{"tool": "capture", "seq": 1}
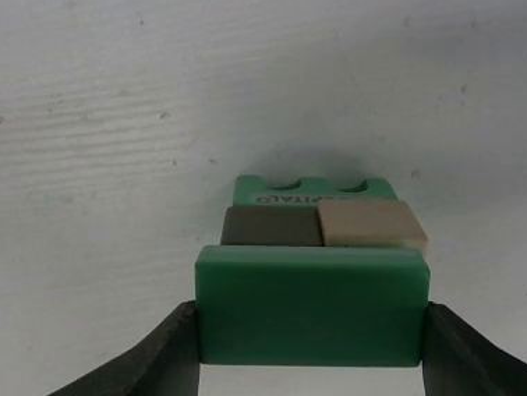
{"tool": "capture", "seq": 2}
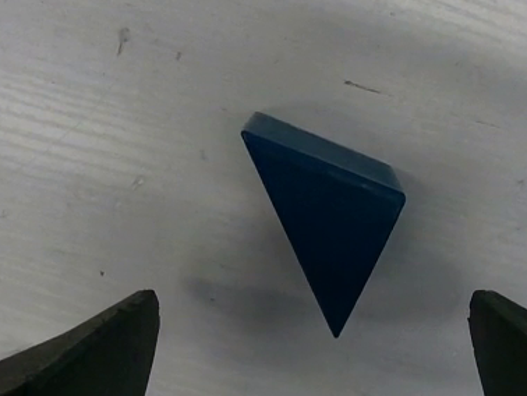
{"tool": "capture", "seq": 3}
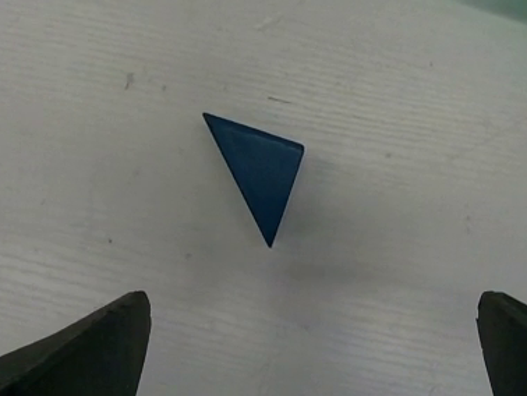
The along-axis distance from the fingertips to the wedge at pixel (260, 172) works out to 61 millimetres.
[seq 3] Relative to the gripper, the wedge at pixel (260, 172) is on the left.
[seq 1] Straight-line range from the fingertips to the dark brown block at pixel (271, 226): 24 millimetres.
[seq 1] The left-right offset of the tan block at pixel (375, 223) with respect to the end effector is 17 millimetres right.
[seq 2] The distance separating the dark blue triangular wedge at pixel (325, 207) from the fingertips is 36 millimetres.
